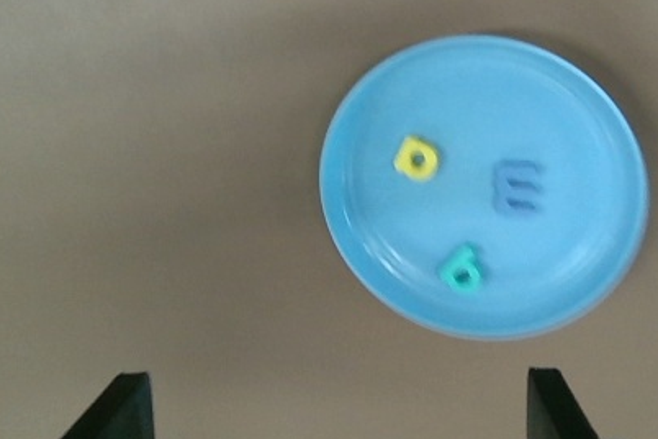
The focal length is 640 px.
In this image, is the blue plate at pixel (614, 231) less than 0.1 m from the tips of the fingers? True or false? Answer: False
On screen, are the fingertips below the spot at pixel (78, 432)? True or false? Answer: False
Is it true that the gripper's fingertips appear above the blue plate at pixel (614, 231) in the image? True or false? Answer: False
